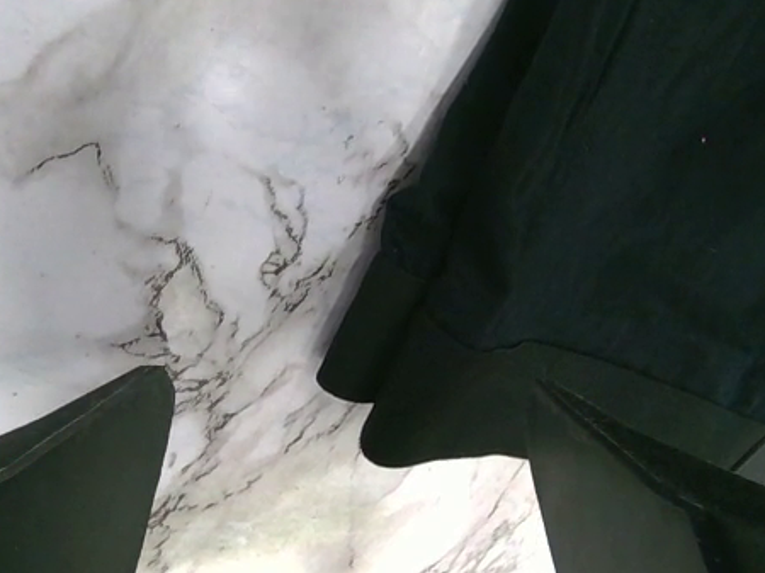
how far in front of the tool tip is the black cloth at pixel (648, 220), along the approach
=> approximately 55 millimetres
How far must the arm move sideways so the gripper is aligned with the black cloth at pixel (648, 220)?
=> right: 85 millimetres
